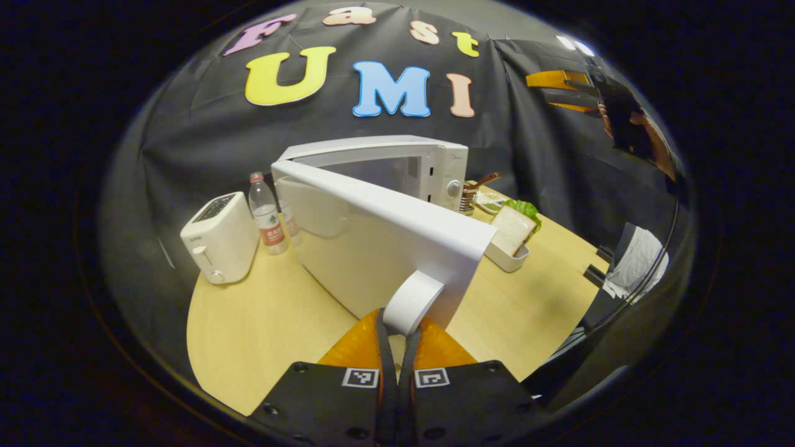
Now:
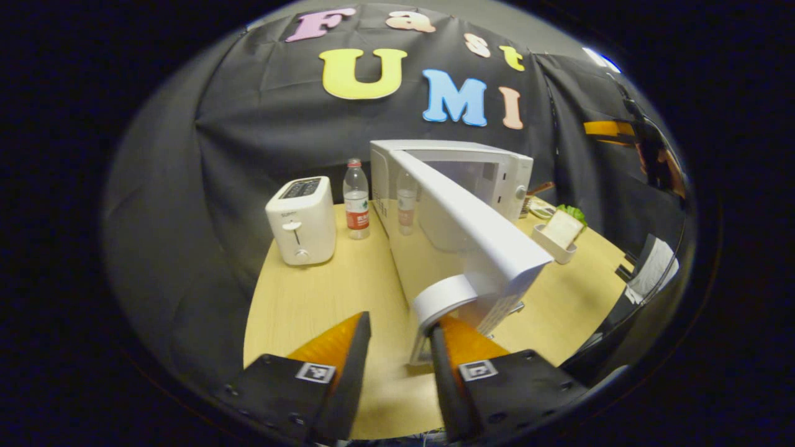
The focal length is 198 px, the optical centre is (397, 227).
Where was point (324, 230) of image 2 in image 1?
[231, 251]
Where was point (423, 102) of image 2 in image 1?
[353, 97]
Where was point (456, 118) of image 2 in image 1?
[392, 110]
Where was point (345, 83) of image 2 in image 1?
[267, 89]
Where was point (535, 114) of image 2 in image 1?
[489, 100]
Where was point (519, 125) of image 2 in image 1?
[470, 113]
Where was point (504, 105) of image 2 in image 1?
[452, 93]
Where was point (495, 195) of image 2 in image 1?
[422, 194]
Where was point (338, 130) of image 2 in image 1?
[260, 138]
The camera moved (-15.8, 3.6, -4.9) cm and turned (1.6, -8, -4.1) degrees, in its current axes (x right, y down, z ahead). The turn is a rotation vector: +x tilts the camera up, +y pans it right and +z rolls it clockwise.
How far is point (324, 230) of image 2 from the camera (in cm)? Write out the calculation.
Match in image 1: (231, 251)
Lens distortion: too large to triangulate
Depth by eye ~ 40.6 cm
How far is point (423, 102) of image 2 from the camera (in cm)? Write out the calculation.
Match in image 1: (353, 97)
Lens distortion: too large to triangulate
Depth by eye ~ 66.3 cm
